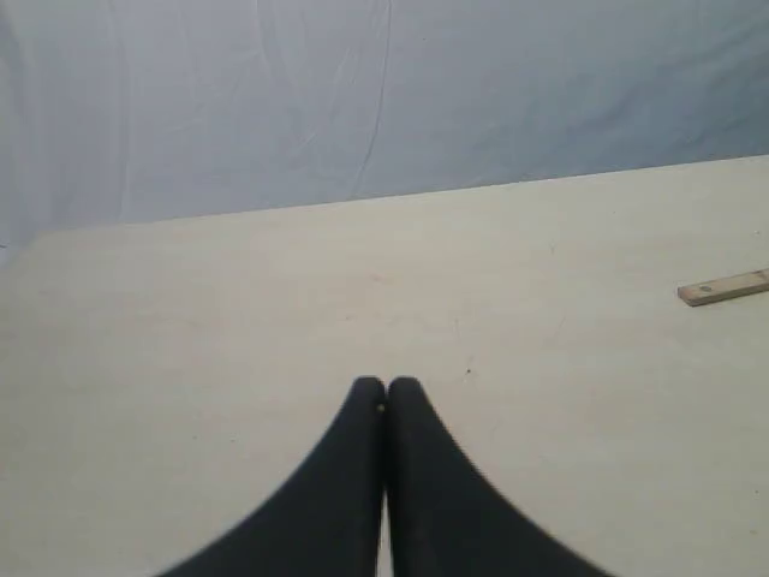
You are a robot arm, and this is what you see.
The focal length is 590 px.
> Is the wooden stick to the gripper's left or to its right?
right
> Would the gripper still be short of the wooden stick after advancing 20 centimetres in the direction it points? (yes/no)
yes
